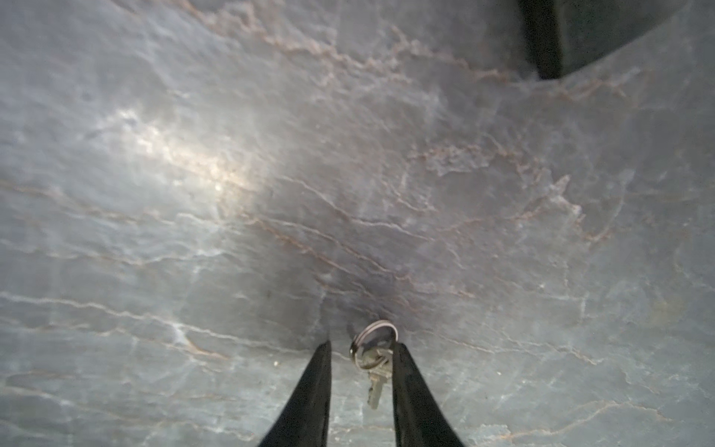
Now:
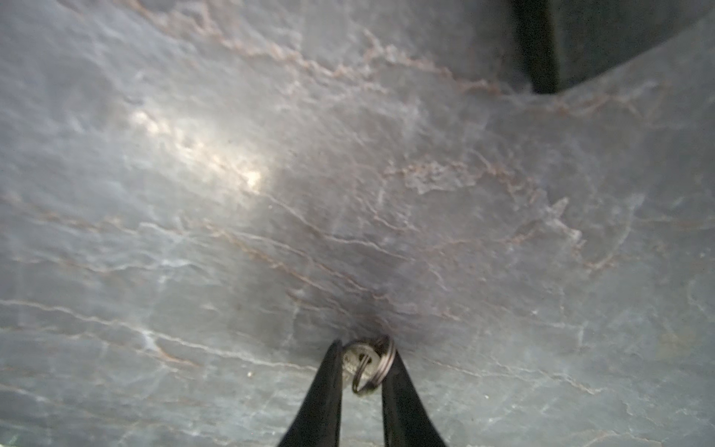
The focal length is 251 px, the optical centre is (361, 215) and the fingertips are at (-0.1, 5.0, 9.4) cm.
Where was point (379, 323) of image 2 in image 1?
[400, 304]
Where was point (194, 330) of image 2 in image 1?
[224, 321]
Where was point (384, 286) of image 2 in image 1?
[406, 266]
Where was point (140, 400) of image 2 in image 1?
[166, 398]
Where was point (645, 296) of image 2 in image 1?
[638, 266]
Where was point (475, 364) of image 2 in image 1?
[488, 341]
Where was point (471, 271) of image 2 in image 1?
[485, 249]
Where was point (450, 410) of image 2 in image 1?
[465, 389]
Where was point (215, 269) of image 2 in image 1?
[247, 257]
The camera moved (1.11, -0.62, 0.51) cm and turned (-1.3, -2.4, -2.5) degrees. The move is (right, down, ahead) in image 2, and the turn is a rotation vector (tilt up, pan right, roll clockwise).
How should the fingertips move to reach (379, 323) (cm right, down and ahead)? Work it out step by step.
Same point in image 1: (400, 304)
Lens distortion: small
Without the rotation = (400, 304) rotated by (1.3, 2.4, 2.5) degrees = (407, 300)
Disparity in x = 407 - 379 = 28 px
Pixels from centre = 407 - 361 = 46 px
Depth = (focal length * move right - pixels from centre * move ahead) / disparity = (251 * 1.11 - 46 * 0.51) / 28 = (278.61 - 23.46) / 28 = 255.15 / 28 = 9.1 cm
Right of the camera ~ 0.7 cm
Down from the camera ~ 3.7 cm
Offset = (right, down, depth) - fingertips = (0.7, 3.7, 9.1) - (-0.1, 5.0, 9.4) = (0.8, -1.3, -0.3) cm
Would closing now pinch that exact spot? maybe
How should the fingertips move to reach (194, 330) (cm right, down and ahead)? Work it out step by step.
Same point in image 1: (224, 321)
Lens distortion: small
Without the rotation = (224, 321) rotated by (1.3, 2.4, 2.5) degrees = (234, 306)
Disparity in x = 234 - 194 = 40 px
Pixels from centre = 234 - 361 = -127 px
Depth = (focal length * move right - pixels from centre * move ahead) / disparity = (251 * 1.11 - (-127) * 0.51) / 40 = (278.61 - (-64.77)) / 40 = 343.38 / 40 = 8.6 cm
Right of the camera ~ -5.8 cm
Down from the camera ~ 3.7 cm
Offset = (right, down, depth) - fingertips = (-5.8, 3.7, 8.6) - (-0.1, 5.0, 9.4) = (-5.7, -1.3, -0.8) cm
Would closing now pinch that exact spot? no
